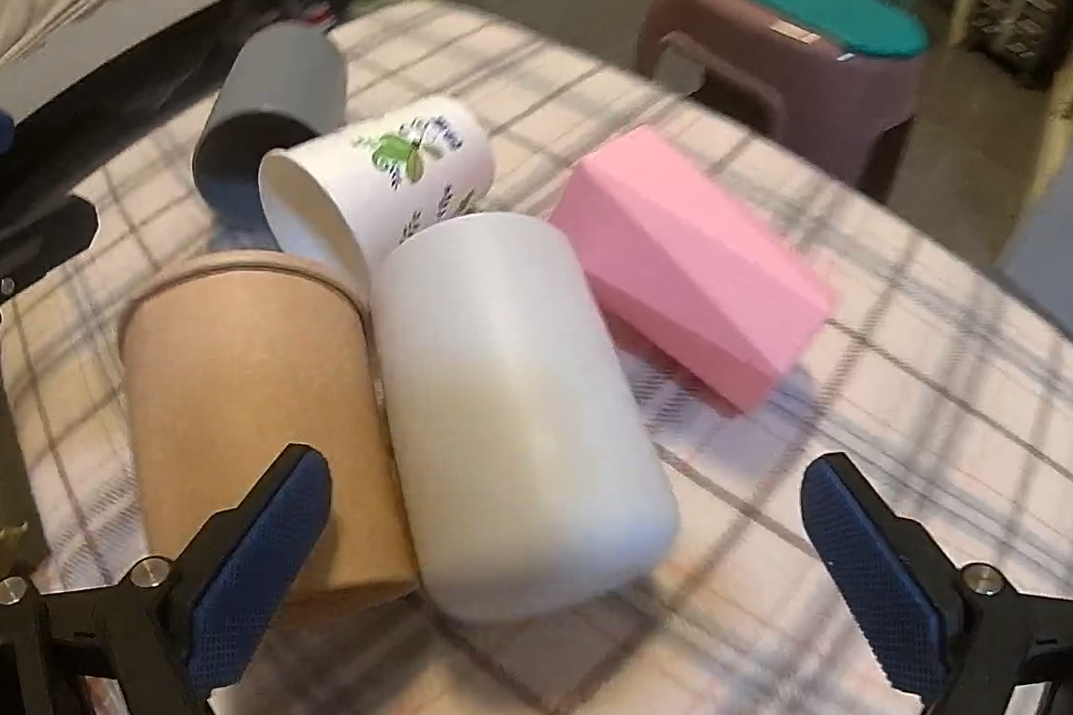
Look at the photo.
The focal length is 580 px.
In the horizontal range covered by the plain white cup at pixel (516, 417) and the brown paper cup at pixel (258, 407), is the brown paper cup at pixel (258, 407) at the right or left end?
Left
Imagine walking toward the camera from a point far beyond both objects along its line of sight. Which would you reach second, the brown paper cup at pixel (258, 407) or the pink angular cup at pixel (681, 266)?
The brown paper cup
In the horizontal range covered by the brown paper cup at pixel (258, 407) and the plain white cup at pixel (516, 417), is the brown paper cup at pixel (258, 407) at the left or right end?
Left
By the rule that equal-sized things look smaller with distance, which of two equal-sized objects at these positions would seem smallest, the brown paper cup at pixel (258, 407) or the pink angular cup at pixel (681, 266)?
The pink angular cup
